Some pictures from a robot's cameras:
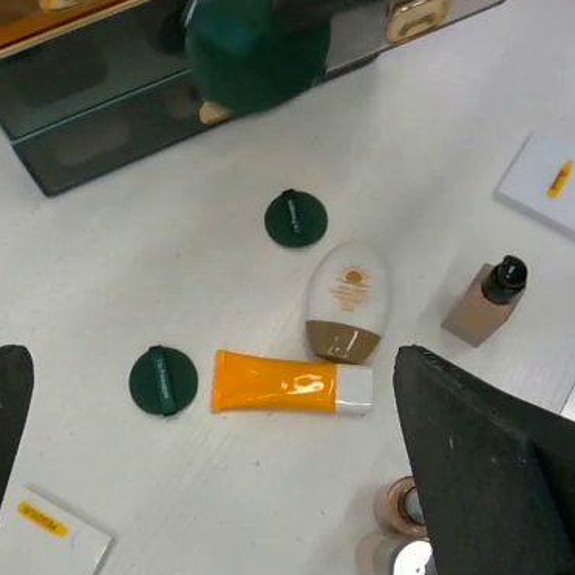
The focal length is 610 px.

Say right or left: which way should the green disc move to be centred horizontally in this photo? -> Right
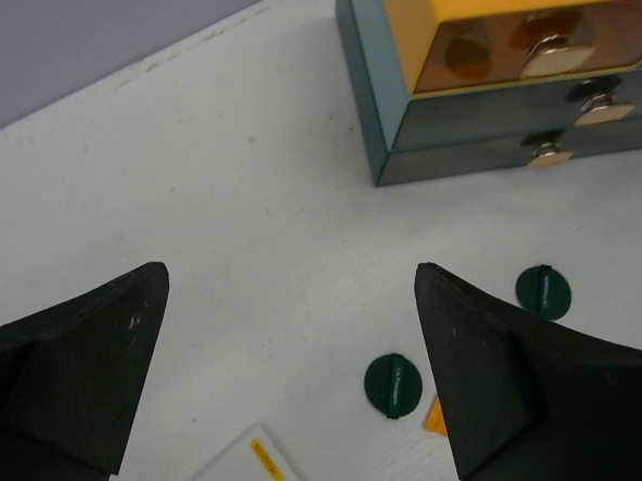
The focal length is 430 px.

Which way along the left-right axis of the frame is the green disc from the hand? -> Right
